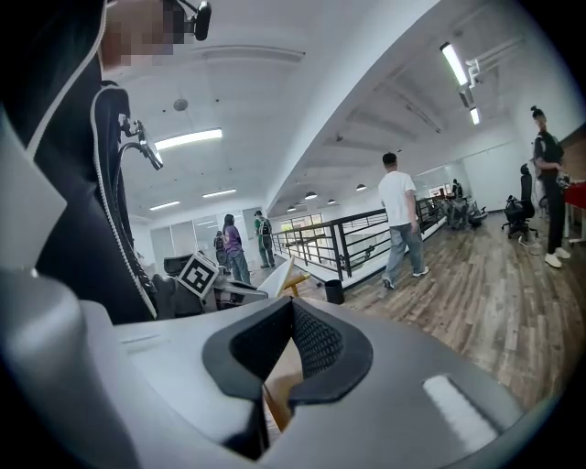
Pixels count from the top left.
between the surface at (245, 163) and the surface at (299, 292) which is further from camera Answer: The surface at (245, 163)
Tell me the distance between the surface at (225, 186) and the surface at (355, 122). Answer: 5.04 m
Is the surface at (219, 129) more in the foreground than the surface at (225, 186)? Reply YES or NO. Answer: YES
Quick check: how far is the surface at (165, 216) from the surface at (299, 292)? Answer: 5.67 m
